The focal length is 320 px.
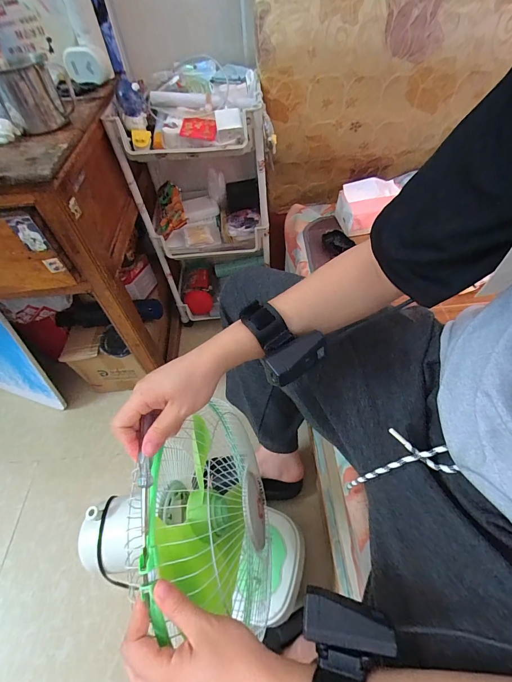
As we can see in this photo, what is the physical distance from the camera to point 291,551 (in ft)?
1.961

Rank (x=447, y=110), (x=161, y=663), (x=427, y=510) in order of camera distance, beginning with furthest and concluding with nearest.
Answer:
(x=447, y=110) > (x=427, y=510) > (x=161, y=663)

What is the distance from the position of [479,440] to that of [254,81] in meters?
0.760

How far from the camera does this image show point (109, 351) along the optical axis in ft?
2.606

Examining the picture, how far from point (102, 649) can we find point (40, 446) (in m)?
0.488

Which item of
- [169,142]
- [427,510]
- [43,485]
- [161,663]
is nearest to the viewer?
[161,663]

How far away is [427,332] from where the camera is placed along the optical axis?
1.357 ft

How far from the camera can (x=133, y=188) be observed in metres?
0.686

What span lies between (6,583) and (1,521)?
0.139m

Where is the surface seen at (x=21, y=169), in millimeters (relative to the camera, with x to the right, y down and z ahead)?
(-296, -217, 402)

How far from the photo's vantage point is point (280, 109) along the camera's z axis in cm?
67.5

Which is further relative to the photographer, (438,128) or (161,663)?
(438,128)

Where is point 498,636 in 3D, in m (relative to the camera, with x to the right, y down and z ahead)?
(0.197, 0.241, 0.259)

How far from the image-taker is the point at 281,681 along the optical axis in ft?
0.766

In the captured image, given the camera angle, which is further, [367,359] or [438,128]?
[438,128]

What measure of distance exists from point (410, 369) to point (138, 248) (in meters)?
0.829

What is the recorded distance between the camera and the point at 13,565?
2.302 ft

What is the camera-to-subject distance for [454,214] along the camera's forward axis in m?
0.259

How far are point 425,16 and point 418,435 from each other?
2.464 feet

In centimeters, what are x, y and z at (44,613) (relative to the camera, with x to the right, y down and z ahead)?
(-42.9, 55.4, 64.5)

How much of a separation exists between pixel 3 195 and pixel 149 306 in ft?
1.423

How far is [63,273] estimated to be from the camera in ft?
1.721
